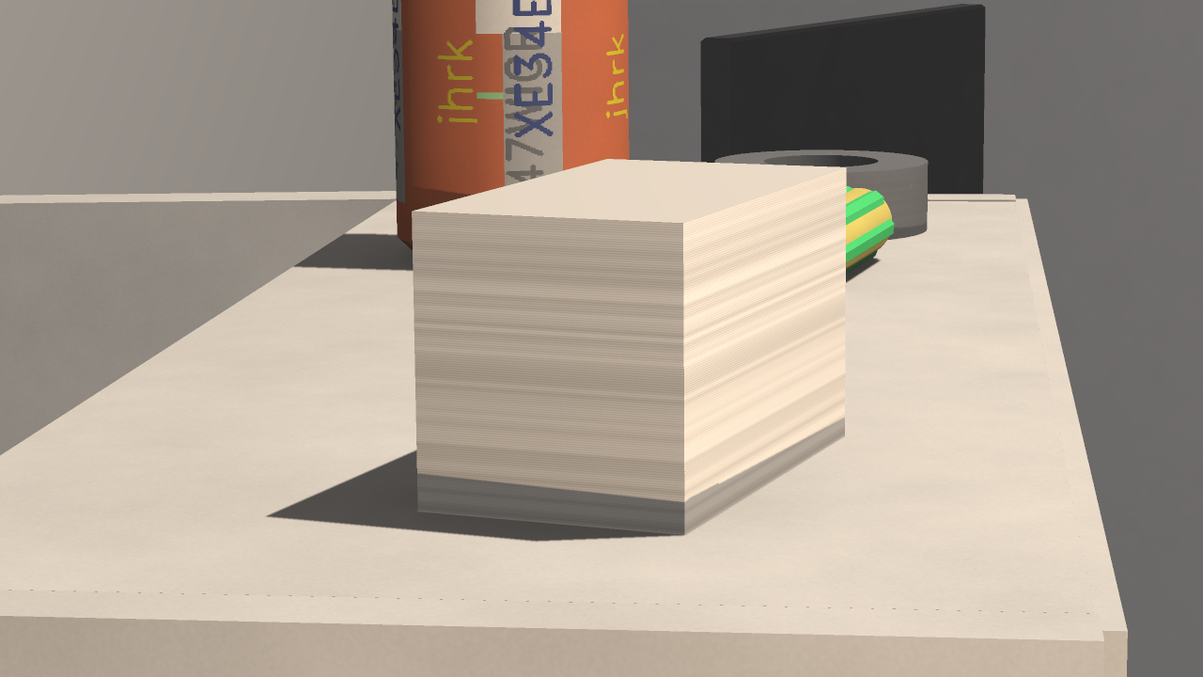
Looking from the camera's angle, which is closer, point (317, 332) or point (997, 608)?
point (997, 608)

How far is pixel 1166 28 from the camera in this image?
143.79 inches

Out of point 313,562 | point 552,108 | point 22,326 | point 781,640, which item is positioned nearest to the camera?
point 781,640

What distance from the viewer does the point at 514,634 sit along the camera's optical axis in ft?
1.28

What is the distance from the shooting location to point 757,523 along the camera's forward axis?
0.45m

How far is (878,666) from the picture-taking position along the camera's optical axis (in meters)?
0.39

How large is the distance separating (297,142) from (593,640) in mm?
3516

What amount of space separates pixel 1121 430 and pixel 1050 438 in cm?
331.0

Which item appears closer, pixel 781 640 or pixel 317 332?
pixel 781 640

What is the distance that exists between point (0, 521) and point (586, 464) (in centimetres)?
9.5

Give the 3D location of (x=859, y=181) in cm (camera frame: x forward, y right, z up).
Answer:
(77.0, 7.0, 4.2)

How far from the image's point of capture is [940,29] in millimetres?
3549

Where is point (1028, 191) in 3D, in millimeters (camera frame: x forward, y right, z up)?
(3790, 567, 195)

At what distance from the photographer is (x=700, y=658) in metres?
0.39

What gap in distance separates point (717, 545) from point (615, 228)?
51mm

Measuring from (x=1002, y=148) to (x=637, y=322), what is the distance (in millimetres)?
3409

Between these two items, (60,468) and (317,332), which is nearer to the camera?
(60,468)

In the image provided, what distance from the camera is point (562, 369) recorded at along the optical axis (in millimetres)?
448

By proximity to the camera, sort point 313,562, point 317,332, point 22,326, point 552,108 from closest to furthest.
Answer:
point 313,562 < point 317,332 < point 552,108 < point 22,326

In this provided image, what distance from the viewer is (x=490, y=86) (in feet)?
2.35

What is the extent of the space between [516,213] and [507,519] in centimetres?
4.9

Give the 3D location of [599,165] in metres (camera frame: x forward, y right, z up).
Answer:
(0.516, 0.000, 0.031)

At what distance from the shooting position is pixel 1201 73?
11.929ft
